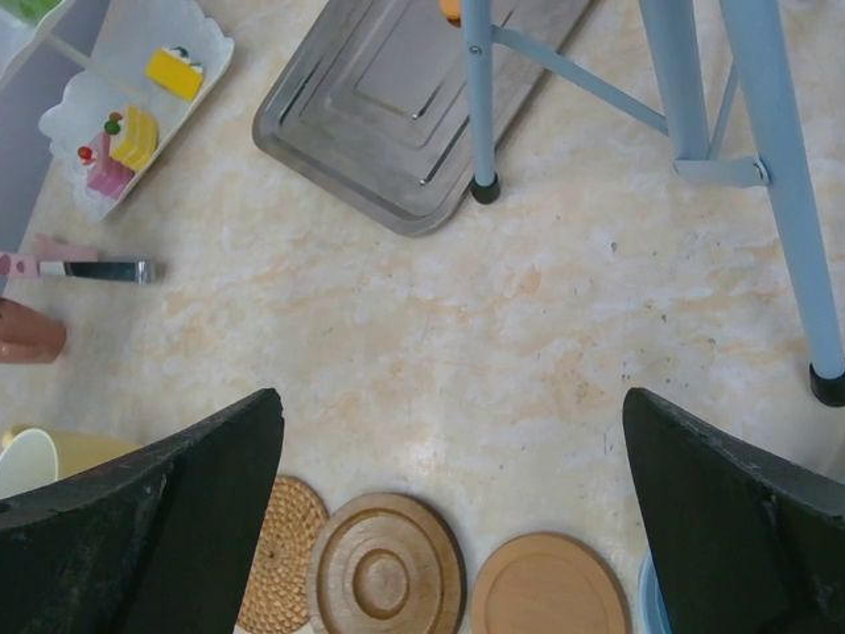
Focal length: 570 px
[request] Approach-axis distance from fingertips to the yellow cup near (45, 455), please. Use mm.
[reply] approximately 107 millimetres
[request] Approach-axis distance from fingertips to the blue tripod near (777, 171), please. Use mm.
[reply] approximately 76 millimetres
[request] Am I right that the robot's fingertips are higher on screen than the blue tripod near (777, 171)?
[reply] no
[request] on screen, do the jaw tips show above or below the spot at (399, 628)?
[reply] above
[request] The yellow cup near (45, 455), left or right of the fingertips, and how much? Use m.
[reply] 0.297 metres to the left
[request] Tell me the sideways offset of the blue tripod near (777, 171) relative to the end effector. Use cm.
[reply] 10.5 centimetres to the right
